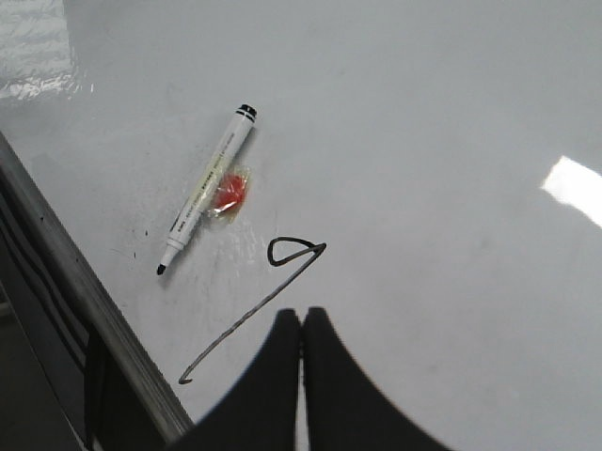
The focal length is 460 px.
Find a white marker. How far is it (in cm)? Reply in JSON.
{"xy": [241, 124], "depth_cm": 36.1}
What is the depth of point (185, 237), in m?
0.346
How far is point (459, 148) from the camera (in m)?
0.307
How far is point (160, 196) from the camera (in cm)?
38.3
